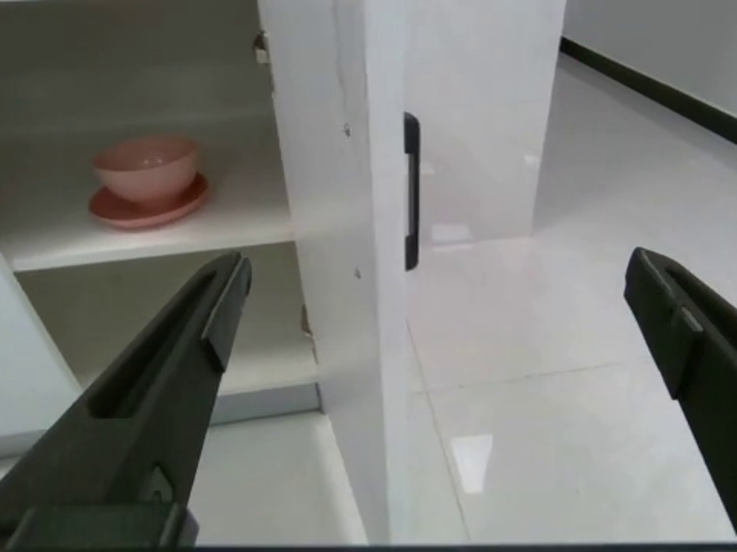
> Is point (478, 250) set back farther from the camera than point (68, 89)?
yes
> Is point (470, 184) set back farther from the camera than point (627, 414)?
yes
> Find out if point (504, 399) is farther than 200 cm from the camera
no
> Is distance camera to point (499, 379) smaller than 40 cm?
no
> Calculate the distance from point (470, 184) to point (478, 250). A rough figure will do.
19 cm
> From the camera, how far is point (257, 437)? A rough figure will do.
88 cm
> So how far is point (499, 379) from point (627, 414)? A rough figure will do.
24 cm
